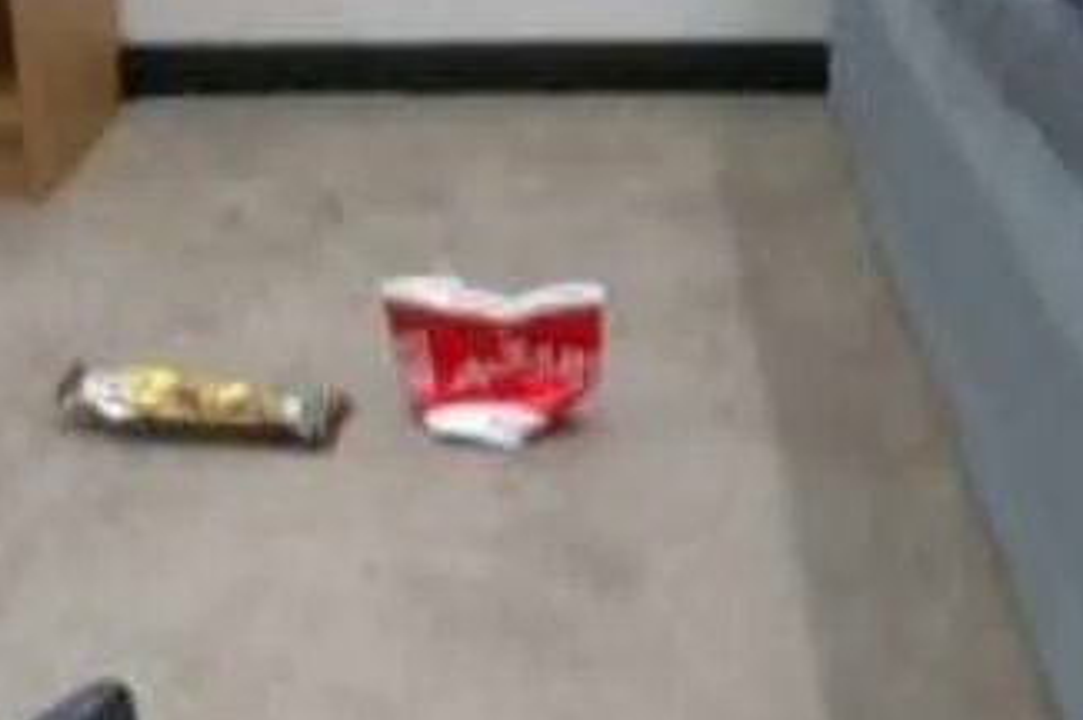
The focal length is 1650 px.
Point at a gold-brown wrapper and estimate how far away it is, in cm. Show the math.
Location: (148, 405)
Endpoints: (57, 397), (347, 414)
Size in the image = sqrt((347 - 57)^2 + (414 - 397)^2) = 290 px
Actual size: about 20.7 cm
Depth = focal length * actual size / size in the image = 1650 * 20.7 / 290 = 117.8 cm
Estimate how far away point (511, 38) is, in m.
1.90
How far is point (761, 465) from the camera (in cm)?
115.0
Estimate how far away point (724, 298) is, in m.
1.41
